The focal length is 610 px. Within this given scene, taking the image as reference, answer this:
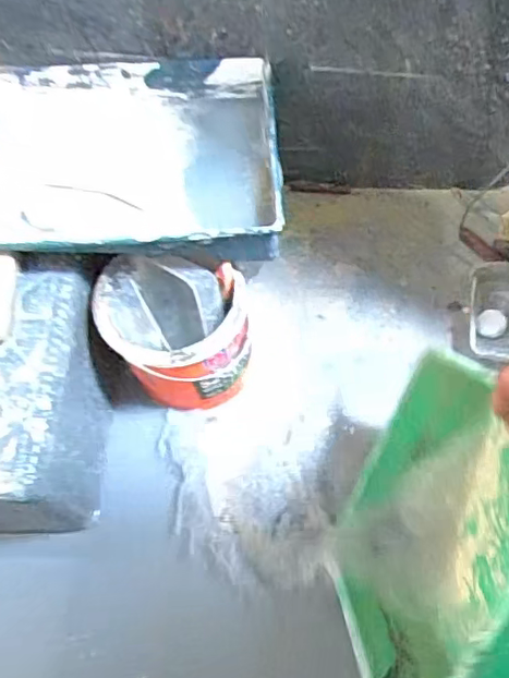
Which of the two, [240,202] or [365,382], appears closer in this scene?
[240,202]

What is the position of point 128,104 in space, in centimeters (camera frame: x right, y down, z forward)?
(-15.3, -30.5, 92.4)

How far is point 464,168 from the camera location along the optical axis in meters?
1.067

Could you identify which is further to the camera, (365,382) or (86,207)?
(365,382)

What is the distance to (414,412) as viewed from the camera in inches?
28.35

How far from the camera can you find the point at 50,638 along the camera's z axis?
3.307 ft

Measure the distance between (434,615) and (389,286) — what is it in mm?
563

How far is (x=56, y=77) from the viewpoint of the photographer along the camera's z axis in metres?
0.924

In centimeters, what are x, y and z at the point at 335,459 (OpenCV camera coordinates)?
(12.5, 18.2, 88.3)

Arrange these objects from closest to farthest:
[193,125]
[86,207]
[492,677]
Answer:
1. [492,677]
2. [86,207]
3. [193,125]

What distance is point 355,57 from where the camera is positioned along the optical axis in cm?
92.4

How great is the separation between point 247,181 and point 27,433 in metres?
0.416

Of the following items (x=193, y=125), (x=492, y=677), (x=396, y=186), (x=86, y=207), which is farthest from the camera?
(x=396, y=186)

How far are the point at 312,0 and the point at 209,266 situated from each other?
37.0 cm

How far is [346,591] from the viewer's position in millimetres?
650

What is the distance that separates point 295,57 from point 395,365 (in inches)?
18.48

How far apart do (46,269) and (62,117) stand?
217 millimetres

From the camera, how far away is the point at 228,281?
83.5 cm

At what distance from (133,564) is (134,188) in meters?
0.614

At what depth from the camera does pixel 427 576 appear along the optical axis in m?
0.677

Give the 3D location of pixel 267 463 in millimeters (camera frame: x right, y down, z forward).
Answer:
(26, 185, 878)

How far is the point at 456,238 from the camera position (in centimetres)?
108.1

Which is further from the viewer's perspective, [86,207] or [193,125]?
[193,125]
